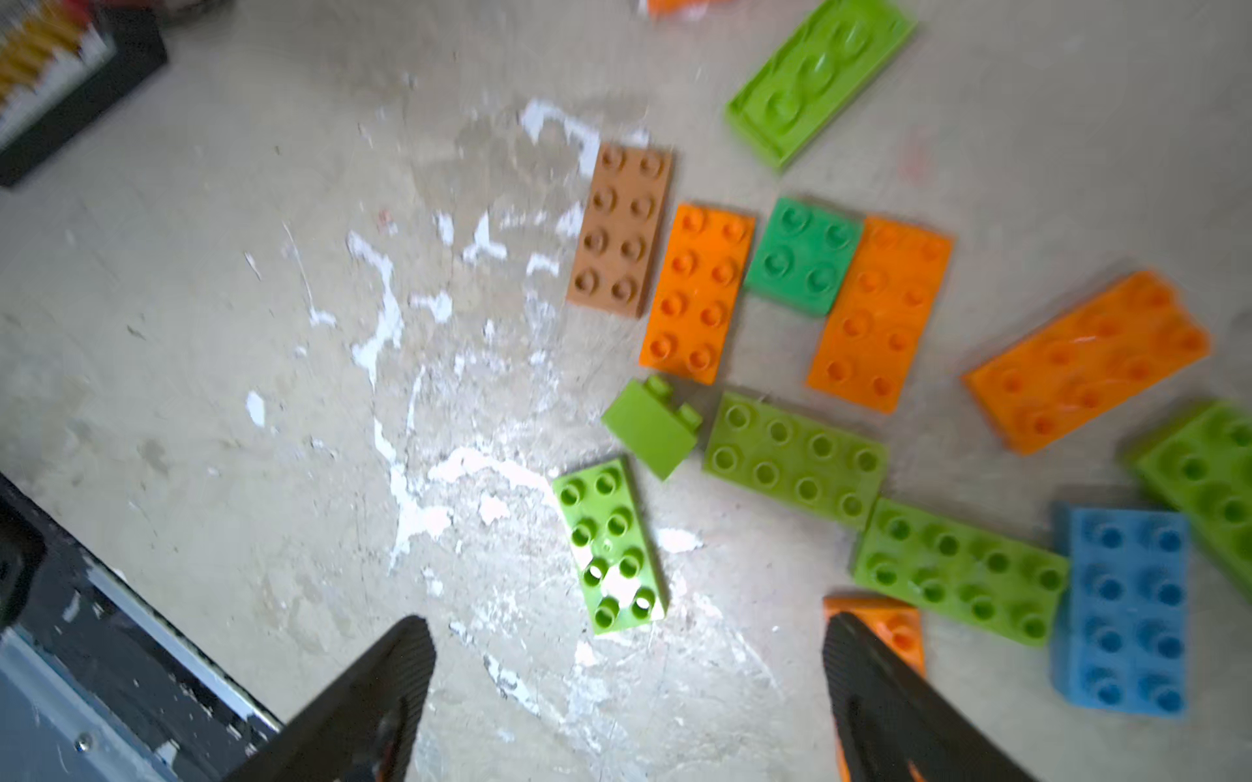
Input: Which way should the lime green brick located at (993, 582) be pushed to move it toward the middle of the photo, left or right?
Output: left
Input: In photo terms, if a rope tied to the orange brick located at (1110, 348) is pulled rightwards, does the orange brick located at (1110, 348) move away from the centre or toward the centre?
Output: away from the centre
Input: Would cropping away the right half of the photo leave the lime green brick located at (993, 582) in it?
Output: no
Input: Measuring distance in pixels from the image's bottom edge, which of the orange brick located at (1110, 348) or the blue brick located at (1119, 637) is closer?
Output: the blue brick
